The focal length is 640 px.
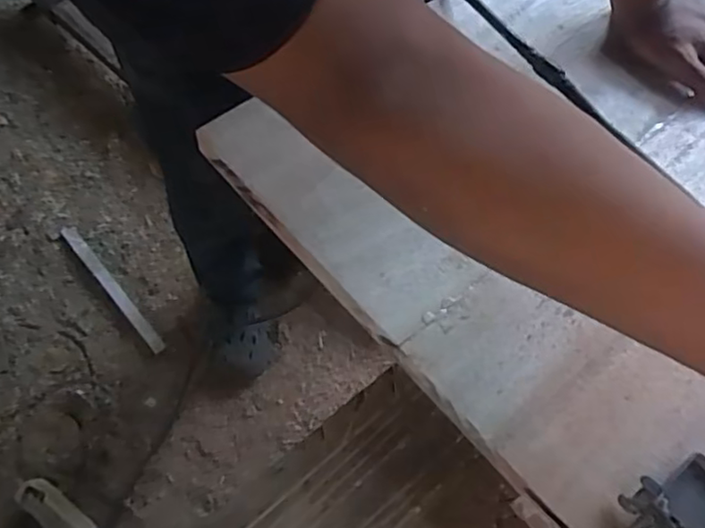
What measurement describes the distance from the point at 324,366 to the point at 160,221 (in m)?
0.487

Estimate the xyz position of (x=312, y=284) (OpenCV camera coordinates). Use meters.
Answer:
(-0.081, 0.044, 1.328)

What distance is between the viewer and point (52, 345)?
1.274 meters

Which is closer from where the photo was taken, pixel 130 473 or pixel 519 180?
pixel 519 180

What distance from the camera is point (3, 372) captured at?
4.089 feet

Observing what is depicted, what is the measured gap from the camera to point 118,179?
1423mm

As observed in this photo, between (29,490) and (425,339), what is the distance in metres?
0.998

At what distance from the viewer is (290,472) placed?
45.5 centimetres

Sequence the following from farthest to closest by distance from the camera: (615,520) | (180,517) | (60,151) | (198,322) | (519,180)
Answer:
1. (60,151)
2. (198,322)
3. (180,517)
4. (615,520)
5. (519,180)

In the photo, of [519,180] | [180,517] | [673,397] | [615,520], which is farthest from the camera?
[180,517]

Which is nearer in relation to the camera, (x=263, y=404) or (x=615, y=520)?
(x=615, y=520)

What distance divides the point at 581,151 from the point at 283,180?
269mm

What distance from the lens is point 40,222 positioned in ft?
4.532

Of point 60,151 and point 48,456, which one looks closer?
point 48,456

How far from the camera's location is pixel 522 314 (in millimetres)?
463

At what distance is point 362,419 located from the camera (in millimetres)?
476

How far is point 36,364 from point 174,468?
1.151ft

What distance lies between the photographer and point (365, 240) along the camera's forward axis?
1.571ft

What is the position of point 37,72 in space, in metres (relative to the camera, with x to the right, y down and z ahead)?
(-0.731, -0.444, 1.529)

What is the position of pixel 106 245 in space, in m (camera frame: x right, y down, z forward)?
(-0.514, -0.038, 1.361)

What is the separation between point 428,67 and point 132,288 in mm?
1165

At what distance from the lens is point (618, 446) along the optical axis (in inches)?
16.67

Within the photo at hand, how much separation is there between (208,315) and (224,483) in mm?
325
